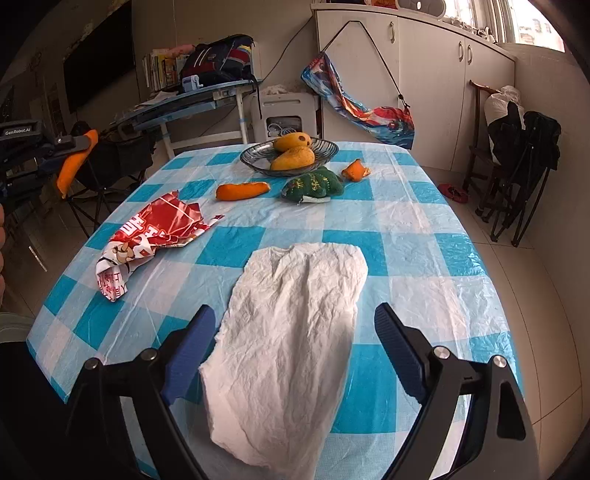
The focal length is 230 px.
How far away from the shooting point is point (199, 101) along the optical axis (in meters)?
0.86

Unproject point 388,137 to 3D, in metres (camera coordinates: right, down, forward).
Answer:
(0.474, -0.557, 0.978)

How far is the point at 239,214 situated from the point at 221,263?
0.07 meters

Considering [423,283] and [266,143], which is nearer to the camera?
[423,283]

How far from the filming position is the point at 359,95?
90.9 cm

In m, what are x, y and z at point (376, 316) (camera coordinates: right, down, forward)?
(0.042, 0.036, 0.109)

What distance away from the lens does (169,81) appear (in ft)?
3.28

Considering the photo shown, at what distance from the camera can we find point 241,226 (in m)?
0.23

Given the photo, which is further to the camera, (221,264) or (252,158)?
(252,158)

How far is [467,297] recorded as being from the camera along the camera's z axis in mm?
134

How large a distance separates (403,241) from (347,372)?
0.13m

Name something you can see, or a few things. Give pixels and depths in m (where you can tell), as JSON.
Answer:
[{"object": "crumpled white plastic bag", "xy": [291, 332], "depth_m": 0.133}, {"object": "glass bowl", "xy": [254, 157]}, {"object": "wrapper", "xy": [155, 236], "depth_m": 0.185}, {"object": "green knitted toy", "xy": [313, 184], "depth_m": 0.235}]

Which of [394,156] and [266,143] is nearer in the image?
[394,156]

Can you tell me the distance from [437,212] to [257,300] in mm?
208

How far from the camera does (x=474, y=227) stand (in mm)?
828

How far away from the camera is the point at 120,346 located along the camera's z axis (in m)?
0.12

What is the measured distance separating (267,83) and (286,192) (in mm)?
1289

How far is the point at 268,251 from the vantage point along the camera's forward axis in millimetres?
190
